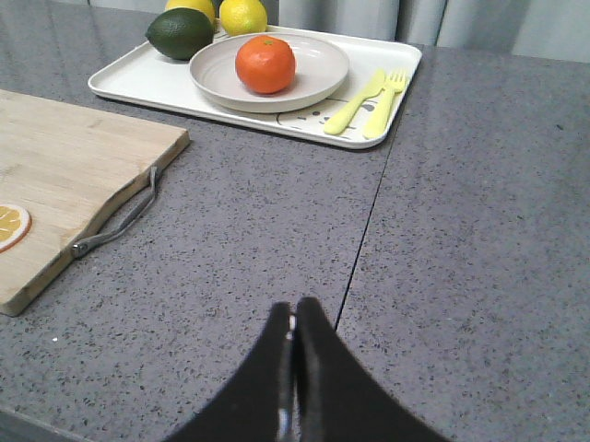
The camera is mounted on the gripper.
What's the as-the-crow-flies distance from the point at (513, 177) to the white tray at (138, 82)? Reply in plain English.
The distance of the point at (513, 177) from the white tray at (138, 82) is about 455 mm.
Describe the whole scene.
A speckled grey surface holds a white tray at the back, with an orange-red round item on a plate, yellow utensils, and dark green and yellow produce-like items. On the left is a light wooden board with a round orange-and-white piece on it and a grey utensil at its edge. A dark gripper reaches in from the bottom, and much of the surface on the right is empty.
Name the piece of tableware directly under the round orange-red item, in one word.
Plate
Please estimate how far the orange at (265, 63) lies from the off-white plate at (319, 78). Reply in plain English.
The segment joining the orange at (265, 63) and the off-white plate at (319, 78) has a length of 99 mm.
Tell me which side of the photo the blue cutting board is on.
The cutting board is on the left side, but it's light wood rather than blue.
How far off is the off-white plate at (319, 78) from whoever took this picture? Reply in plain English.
The off-white plate at (319, 78) is at a depth of 590 mm.
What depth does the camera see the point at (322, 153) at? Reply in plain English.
The estimated depth of the point at (322, 153) from the camera is 470 mm.
